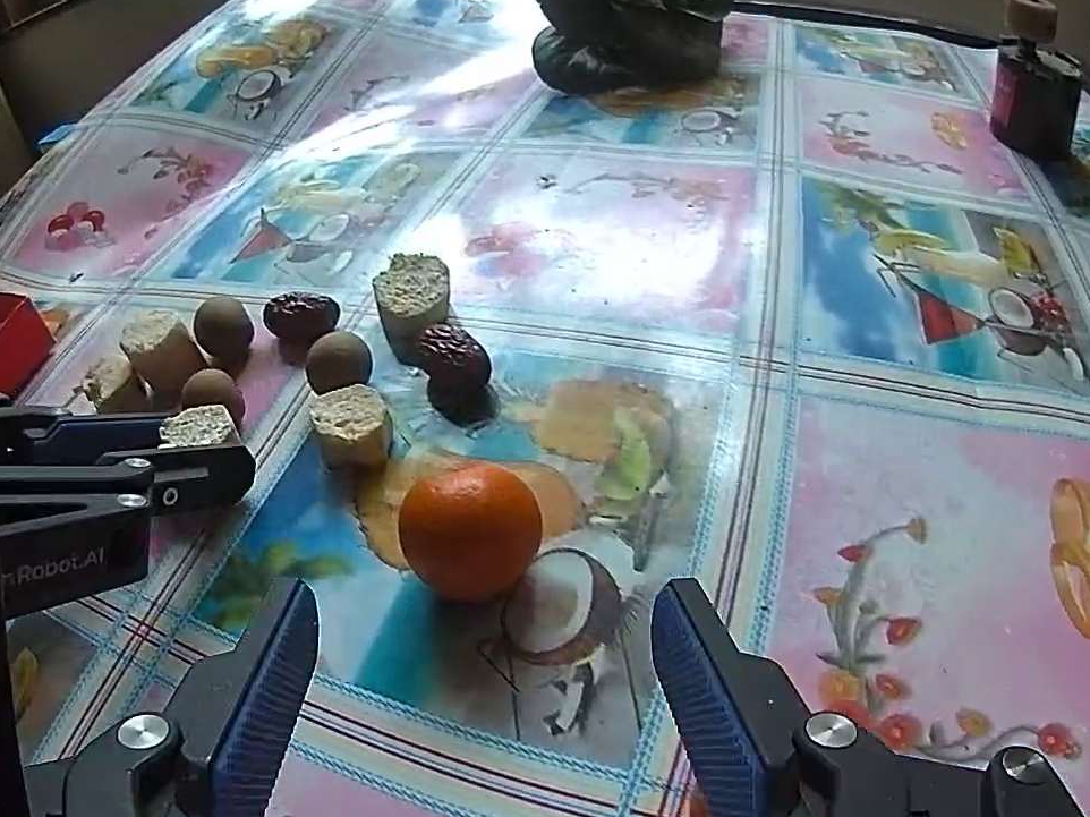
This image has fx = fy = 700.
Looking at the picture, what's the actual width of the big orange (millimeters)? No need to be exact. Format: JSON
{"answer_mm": 35}
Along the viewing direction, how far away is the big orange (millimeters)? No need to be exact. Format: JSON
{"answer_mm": 159}
